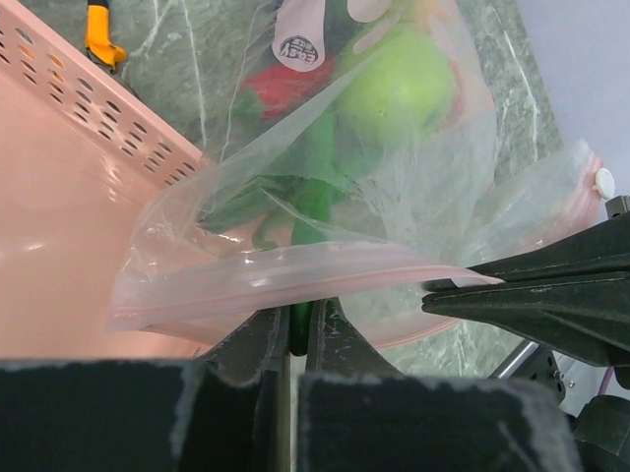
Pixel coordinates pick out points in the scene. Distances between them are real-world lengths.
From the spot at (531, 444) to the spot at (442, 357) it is 39.4 centimetres.
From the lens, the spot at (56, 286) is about 25.0 centimetres away.
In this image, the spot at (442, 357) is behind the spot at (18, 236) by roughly 15.4 centimetres.
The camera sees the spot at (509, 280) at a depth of 14.0 centimetres.
